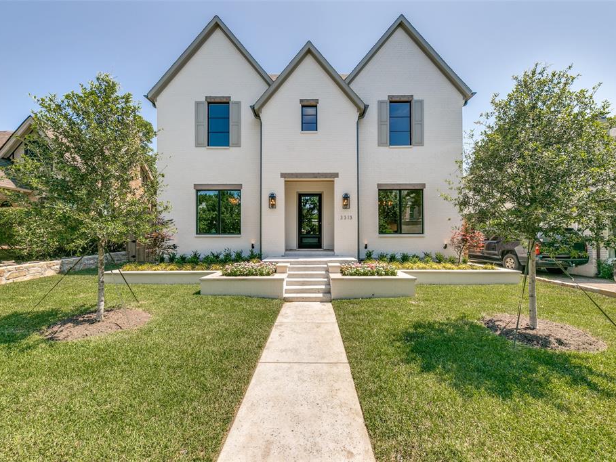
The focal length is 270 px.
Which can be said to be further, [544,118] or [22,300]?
[22,300]

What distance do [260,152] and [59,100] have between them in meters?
7.09

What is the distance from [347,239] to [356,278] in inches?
150

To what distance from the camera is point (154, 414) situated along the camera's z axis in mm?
2693

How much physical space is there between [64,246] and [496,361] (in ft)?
24.1

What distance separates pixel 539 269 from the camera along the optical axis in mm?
11501

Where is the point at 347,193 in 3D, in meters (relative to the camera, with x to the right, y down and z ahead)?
(1.56, -1.48, 10.81)

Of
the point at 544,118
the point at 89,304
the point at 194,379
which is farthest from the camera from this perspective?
the point at 89,304

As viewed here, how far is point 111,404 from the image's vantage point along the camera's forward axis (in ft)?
9.36

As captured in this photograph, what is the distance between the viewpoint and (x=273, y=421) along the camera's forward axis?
2668 mm

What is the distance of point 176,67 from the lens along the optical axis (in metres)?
11.5

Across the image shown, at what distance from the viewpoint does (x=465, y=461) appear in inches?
84.5

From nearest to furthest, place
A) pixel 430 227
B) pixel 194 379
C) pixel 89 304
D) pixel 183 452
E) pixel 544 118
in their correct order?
pixel 183 452 < pixel 194 379 < pixel 544 118 < pixel 89 304 < pixel 430 227

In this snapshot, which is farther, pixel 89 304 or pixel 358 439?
pixel 89 304

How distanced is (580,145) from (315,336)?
5.16m

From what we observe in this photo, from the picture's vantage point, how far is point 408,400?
9.55ft

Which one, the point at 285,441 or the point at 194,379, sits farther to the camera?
the point at 194,379

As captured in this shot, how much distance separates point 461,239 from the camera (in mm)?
10336

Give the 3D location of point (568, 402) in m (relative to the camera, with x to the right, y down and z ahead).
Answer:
(2.73, 1.80, 2.85)

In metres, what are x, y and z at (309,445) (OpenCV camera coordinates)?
(0.01, 1.85, 2.37)

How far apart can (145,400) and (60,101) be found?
524 cm

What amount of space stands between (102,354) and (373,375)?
378 centimetres

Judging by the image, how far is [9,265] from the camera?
29.3ft
